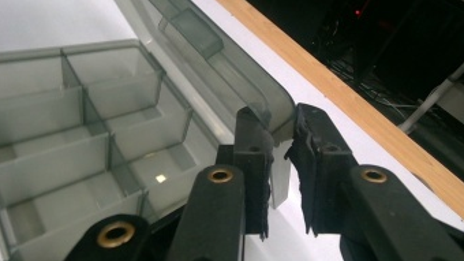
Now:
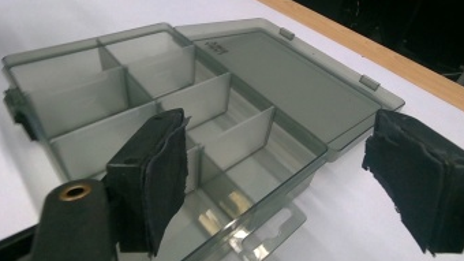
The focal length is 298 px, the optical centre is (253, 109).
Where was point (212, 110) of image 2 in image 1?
[168, 139]
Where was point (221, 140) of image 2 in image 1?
[169, 182]
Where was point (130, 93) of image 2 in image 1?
[86, 112]
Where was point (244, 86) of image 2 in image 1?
[203, 125]
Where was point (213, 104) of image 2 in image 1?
[170, 134]
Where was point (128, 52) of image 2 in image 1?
[93, 67]
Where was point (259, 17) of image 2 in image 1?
[235, 38]
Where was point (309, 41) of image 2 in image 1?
[277, 73]
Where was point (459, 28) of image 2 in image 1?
[422, 64]
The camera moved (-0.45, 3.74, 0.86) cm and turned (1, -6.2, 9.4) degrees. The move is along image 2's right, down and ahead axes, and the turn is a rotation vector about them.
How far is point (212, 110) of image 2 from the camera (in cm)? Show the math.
Same point in image 1: (168, 139)
Lens distortion: small
Without the rotation = (168, 139) rotated by (-1, 6.2, -9.4) degrees = (208, 154)
Shift in y = 154 - 110 = 44 px
Pixels from centre = 154 - 109 = 45 px
Depth = (focal length * move down - pixels from centre * move ahead) / shift = (298 * 3.74 - 45 * 0.86) / 44 = (1114.52 - 38.7) / 44 = 1075.82 / 44 = 24.5 cm
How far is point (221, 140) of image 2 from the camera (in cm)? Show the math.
Same point in image 1: (169, 182)
Lens distortion: small
Without the rotation = (169, 182) rotated by (-1, 6.2, -9.4) degrees = (216, 196)
Shift in y = 196 - 140 = 56 px
Pixels from centre = 196 - 109 = 87 px
Depth = (focal length * move down - pixels from centre * move ahead) / shift = (298 * 3.74 - 87 * 0.86) / 56 = (1114.52 - 74.82) / 56 = 1039.7 / 56 = 18.6 cm
